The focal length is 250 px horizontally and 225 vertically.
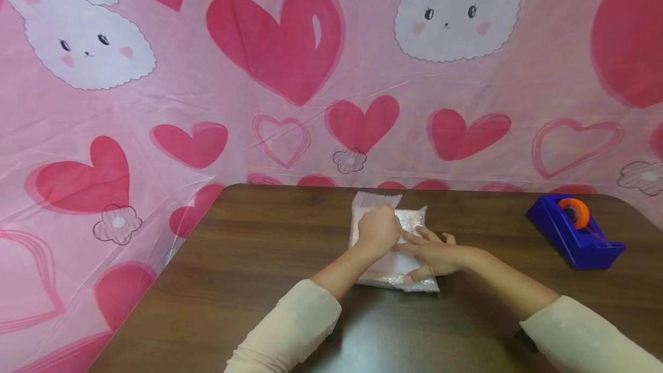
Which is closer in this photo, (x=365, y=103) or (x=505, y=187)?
(x=365, y=103)

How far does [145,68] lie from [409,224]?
0.619 meters

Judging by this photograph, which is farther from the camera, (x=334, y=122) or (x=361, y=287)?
(x=334, y=122)

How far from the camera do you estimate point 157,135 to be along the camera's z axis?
20.86 inches

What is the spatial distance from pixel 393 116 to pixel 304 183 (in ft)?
1.014

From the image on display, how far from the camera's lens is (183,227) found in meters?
0.636

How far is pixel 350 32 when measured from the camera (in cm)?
42.6

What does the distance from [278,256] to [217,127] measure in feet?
1.165

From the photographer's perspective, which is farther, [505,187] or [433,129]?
[505,187]

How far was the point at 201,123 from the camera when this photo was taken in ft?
1.814

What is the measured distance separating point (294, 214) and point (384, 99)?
0.361 meters

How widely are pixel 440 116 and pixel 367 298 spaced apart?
0.421m

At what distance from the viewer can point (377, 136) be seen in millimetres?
569

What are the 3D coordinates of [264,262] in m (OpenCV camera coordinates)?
(-0.137, 0.173, 0.505)

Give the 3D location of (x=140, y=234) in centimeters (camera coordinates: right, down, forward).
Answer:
(-40.3, 11.2, 51.9)

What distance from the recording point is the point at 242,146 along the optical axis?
63.7 centimetres

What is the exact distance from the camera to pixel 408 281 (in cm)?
42.5

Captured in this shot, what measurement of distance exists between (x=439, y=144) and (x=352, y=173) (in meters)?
0.217

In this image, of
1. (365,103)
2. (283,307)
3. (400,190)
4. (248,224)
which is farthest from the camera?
(400,190)

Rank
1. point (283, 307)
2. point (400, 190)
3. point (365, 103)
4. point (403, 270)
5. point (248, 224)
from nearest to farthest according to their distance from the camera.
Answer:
1. point (283, 307)
2. point (403, 270)
3. point (365, 103)
4. point (248, 224)
5. point (400, 190)

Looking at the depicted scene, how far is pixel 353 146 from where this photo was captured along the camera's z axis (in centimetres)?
58.8

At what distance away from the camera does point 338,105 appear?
0.525 m

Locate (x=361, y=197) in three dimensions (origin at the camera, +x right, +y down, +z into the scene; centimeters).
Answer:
(6.7, 2.7, 57.0)
